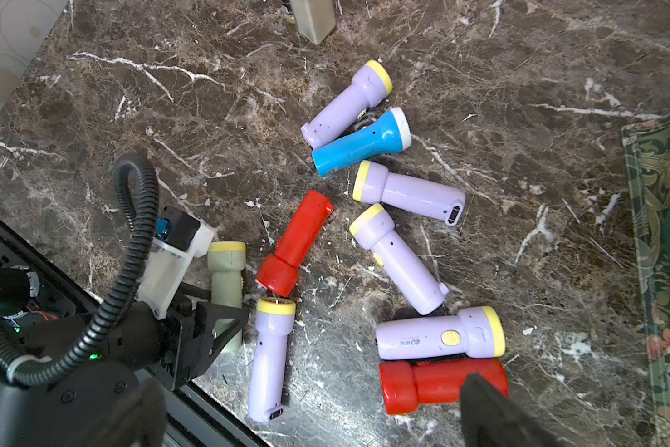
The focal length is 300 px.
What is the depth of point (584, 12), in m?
0.373
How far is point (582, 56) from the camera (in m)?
0.364
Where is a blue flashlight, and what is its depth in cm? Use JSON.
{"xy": [364, 143], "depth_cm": 35.8}
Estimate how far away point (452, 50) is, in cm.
39.6
